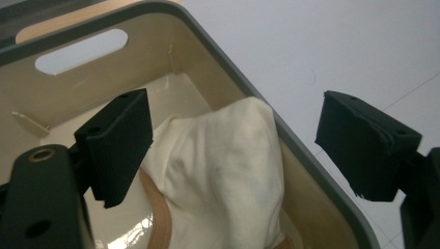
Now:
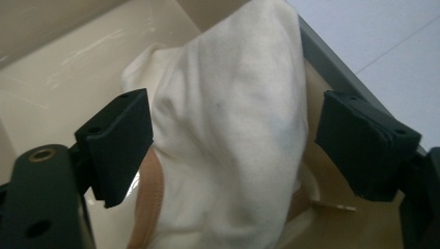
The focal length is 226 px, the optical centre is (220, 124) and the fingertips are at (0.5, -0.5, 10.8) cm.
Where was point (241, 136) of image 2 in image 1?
[231, 193]
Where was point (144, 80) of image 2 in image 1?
[162, 142]
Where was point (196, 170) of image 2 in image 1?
[198, 219]
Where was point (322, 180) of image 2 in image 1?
[306, 237]
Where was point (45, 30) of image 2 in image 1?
[90, 100]
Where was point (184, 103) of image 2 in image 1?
[192, 164]
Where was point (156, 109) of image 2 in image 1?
[170, 167]
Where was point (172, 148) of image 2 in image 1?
[180, 199]
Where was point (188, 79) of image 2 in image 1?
[197, 147]
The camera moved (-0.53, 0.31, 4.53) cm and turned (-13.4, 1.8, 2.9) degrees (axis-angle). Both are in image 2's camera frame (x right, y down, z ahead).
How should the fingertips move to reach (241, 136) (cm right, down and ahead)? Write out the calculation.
Match in image 1: (231, 193)
Lens distortion: small
Without the rotation = (231, 193) rotated by (13.4, -1.8, -2.9) degrees = (226, 138)
Disparity in x = 226 - 241 = -15 px
Pixels from centre = 226 - 220 = 6 px
Depth = (focal length * move right - pixels from centre * move ahead) / disparity = (226 * (-0.53) - 6 * 4.53) / (-15) = (-119.78 - 27.18) / (-15) = -146.96 / (-15) = 9.8 cm
Right of the camera = (x - centre x) * depth / focal length = (241 - 220) * 9.8 / 226 = 0.9 cm
Down from the camera = (y - centre y) * depth / focal length = (136 - 124) * 9.8 / 226 = 0.5 cm
Offset = (right, down, depth) - fingertips = (0.9, 0.5, 9.8) - (0.5, -0.5, 10.8) = (0.4, 1.0, -1.0) cm
Between the fingers? yes
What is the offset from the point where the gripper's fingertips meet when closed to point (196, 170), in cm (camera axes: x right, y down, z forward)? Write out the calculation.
Match in image 1: (198, 219)
Lens distortion: small
Without the rotation = (198, 219) rotated by (13.4, -1.8, -2.9) degrees = (196, 163)
Disparity in y = 163 - 170 = -7 px, too small to triangulate
Estimated depth: about 13.3 cm
Right of the camera = (x - centre x) * depth / focal length = (196 - 220) * 13.3 / 226 = -1.4 cm
Down from the camera = (y - centre y) * depth / focal length = (170 - 124) * 13.3 / 226 = 2.7 cm
Offset = (right, down, depth) - fingertips = (-1.4, 2.7, 13.3) - (0.5, -0.5, 10.8) = (-1.9, 3.2, 2.5) cm
Between the fingers? no
